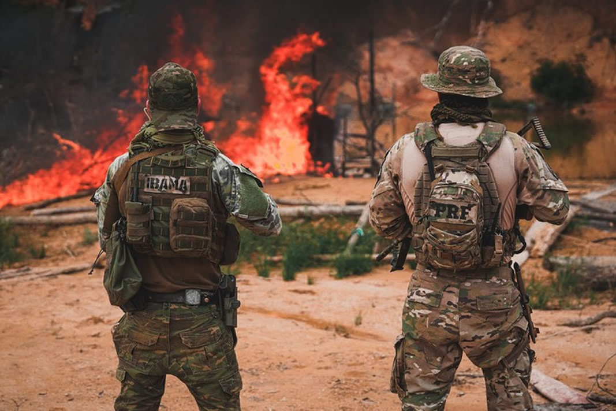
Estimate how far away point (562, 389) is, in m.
5.01
